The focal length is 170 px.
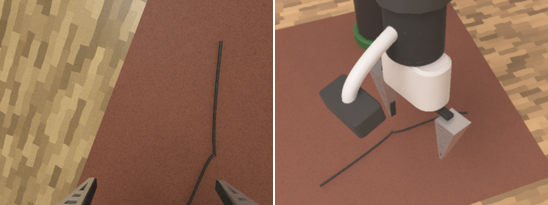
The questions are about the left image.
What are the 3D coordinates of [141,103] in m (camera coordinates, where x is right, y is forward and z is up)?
(0.007, 0.212, -0.001)

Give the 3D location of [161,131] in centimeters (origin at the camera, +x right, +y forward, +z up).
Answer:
(3.2, 21.4, -3.7)

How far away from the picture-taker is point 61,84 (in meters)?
0.225

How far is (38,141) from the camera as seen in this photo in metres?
0.241

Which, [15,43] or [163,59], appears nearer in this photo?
[163,59]

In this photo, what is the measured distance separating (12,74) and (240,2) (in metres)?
0.299

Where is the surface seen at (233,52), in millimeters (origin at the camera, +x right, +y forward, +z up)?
(110, 190, 57)

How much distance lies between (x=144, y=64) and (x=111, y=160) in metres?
0.135

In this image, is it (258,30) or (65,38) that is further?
(65,38)

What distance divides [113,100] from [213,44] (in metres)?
0.137

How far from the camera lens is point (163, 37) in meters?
0.198

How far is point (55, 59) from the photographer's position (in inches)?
8.70

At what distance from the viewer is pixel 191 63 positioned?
0.198 meters

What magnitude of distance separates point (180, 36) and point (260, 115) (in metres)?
0.131

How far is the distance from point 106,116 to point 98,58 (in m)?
0.076

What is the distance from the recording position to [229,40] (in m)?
0.189

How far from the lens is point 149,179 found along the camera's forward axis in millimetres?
224

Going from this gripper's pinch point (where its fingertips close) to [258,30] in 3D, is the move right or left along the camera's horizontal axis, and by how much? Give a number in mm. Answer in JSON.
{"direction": "right", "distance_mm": 120}

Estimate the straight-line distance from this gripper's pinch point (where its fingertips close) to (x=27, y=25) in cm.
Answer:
24.5

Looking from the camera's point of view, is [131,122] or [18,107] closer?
[131,122]

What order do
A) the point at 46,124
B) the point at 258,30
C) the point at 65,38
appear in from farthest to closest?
the point at 46,124
the point at 65,38
the point at 258,30

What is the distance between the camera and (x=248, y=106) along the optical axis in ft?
0.641

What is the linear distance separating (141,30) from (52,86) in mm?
138

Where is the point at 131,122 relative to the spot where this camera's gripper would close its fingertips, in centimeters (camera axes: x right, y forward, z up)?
(-2.1, 9.2, 3.5)

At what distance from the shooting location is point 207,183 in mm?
214

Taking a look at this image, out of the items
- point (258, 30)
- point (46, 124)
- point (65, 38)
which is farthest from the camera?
point (46, 124)
